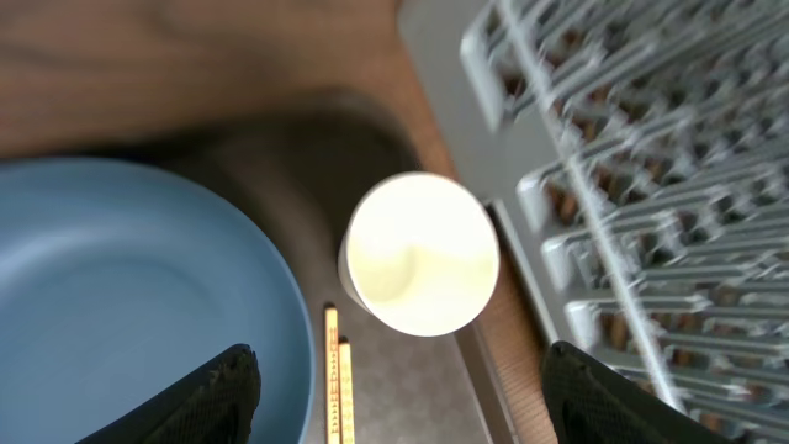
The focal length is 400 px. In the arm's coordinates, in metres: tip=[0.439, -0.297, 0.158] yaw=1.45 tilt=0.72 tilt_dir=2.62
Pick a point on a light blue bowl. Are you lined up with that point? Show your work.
Light blue bowl: pixel (146, 278)
Spot straight below the gripper: (309, 326)
Error right in the image ≈ -0.090 m
Error up in the image ≈ 0.026 m
Image right, in the arm's axes = (cos(yaw), sin(yaw)) = (cos(1.45), sin(1.45)) = (0.121, 0.993)
Image up, in the arm's axes = (-sin(yaw), cos(yaw)) = (-0.993, 0.121)
Move = error right × image right + error up × image up = -0.090 × (0.121, 0.993) + 0.026 × (-0.993, 0.121) = (-0.037, -0.086) m
Target = tip + move = (0.439, -0.297) + (-0.037, -0.086) = (0.402, -0.383) m
Length of the move = √((-0.037)² + (-0.086)²) = 0.094 m
Lined up (within 0.02 m)? 0.094 ≥ 0.02, so no
